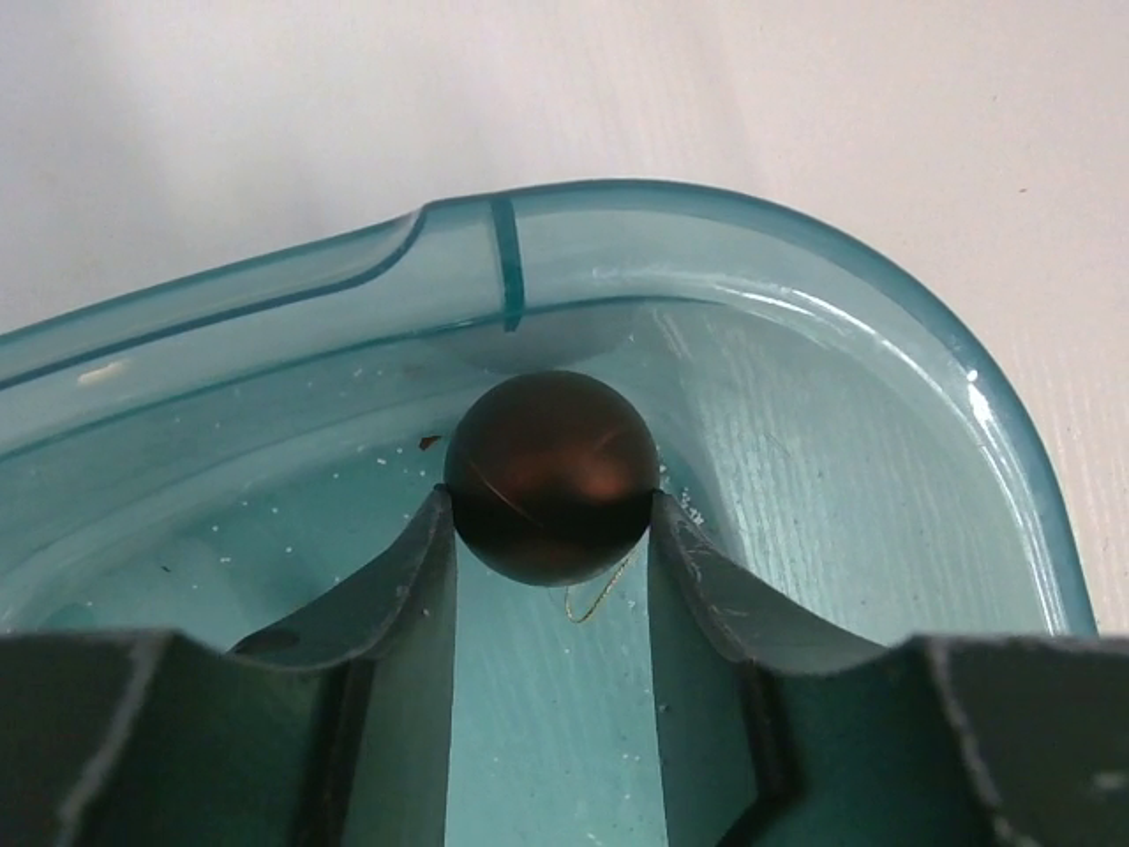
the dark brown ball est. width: 45mm
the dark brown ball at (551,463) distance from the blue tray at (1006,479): 154mm
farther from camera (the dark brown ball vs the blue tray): the blue tray
